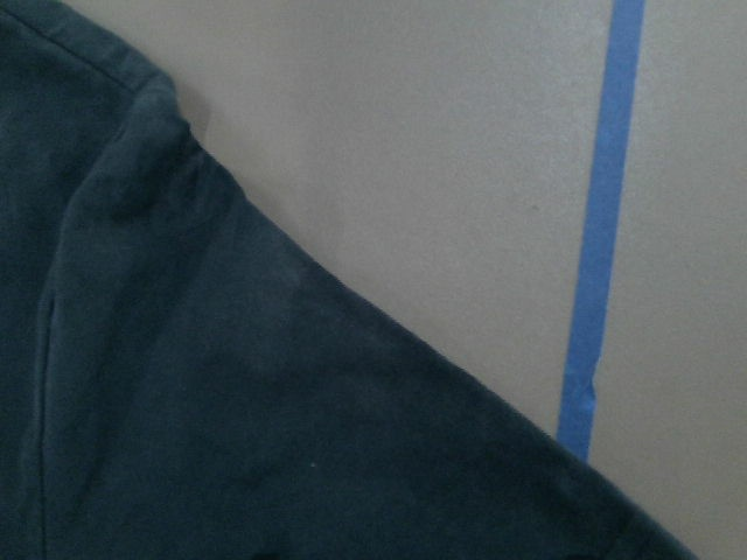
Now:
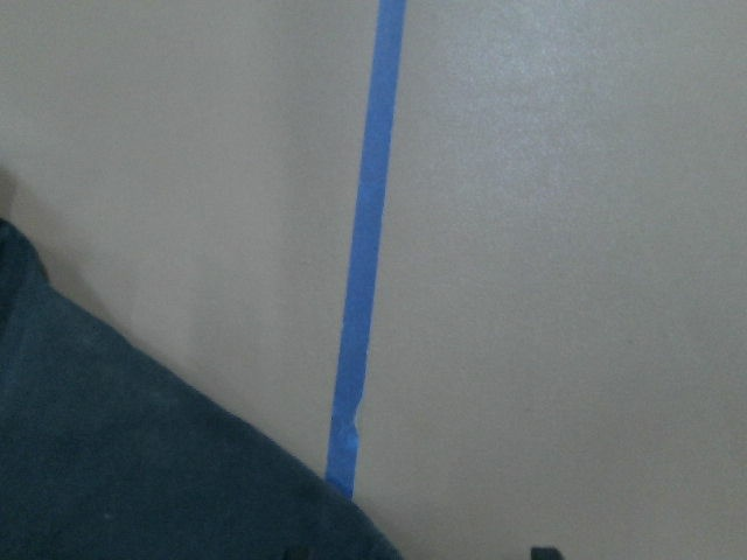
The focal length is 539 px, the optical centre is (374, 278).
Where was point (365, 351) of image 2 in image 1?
[604, 307]
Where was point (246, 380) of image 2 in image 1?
[468, 331]
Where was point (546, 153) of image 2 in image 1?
out of view
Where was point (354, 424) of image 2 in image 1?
[590, 384]
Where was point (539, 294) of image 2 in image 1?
out of view
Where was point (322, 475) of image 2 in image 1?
[554, 436]
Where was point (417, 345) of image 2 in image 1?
[664, 304]
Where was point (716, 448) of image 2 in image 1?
out of view
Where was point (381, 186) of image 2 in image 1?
[623, 129]
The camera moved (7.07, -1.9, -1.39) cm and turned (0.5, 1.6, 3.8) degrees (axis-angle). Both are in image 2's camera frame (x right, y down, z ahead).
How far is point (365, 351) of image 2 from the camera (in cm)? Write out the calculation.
Match in image 1: (604, 307)
Lens distortion: small
Corrected for the turn = (604, 307) rotated by (-0.5, -1.6, -3.8) degrees = (588, 297)
Disparity in x = 588 − 365 = 223 px
Pixels from centre = 588 − 374 = 214 px
Depth = (focal length × move right − pixels from centre × move ahead) ÷ disparity = (539 × 7.07 − 214 × (-1.39)) ÷ 223 = (3810.73 − (-297.46)) ÷ 223 = 4108.19 ÷ 223 = 18.4 cm
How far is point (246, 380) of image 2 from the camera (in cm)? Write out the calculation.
Match in image 1: (468, 331)
Lens distortion: small
Corrected for the turn = (468, 331) rotated by (-0.5, -1.6, -3.8) degrees = (456, 330)
Disparity in x = 456 − 246 = 210 px
Pixels from centre = 456 − 374 = 82 px
Depth = (focal length × move right − pixels from centre × move ahead) ÷ disparity = (539 × 7.07 − 82 × (-1.39)) ÷ 210 = (3810.73 − (-113.98)) ÷ 210 = 3924.71 ÷ 210 = 18.7 cm
